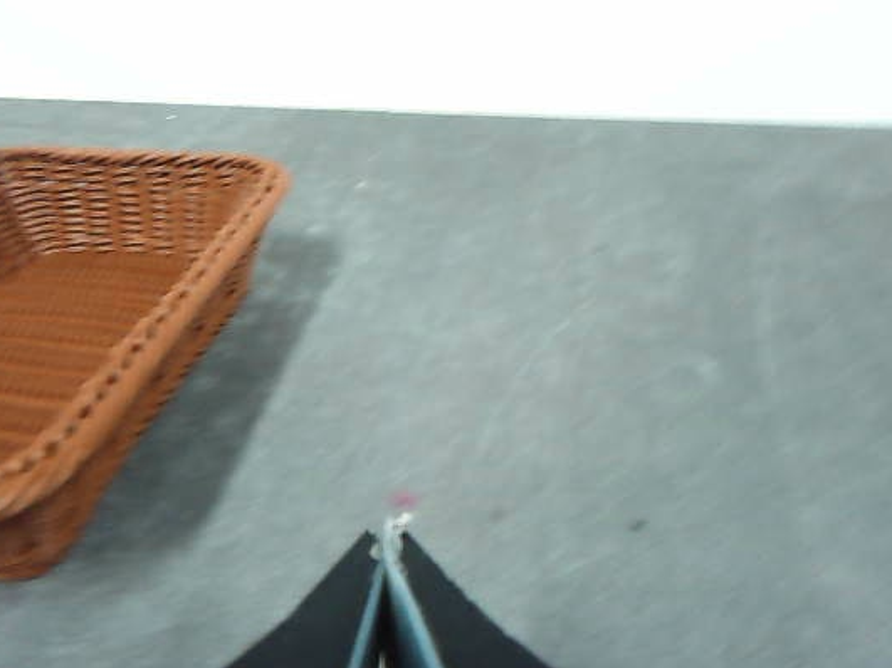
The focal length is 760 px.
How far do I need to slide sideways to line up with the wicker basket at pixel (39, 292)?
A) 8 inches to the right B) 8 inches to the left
B
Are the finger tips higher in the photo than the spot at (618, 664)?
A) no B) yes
B
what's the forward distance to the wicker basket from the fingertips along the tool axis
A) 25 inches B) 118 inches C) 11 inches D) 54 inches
C
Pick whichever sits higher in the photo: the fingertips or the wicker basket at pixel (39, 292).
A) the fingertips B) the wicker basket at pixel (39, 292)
B
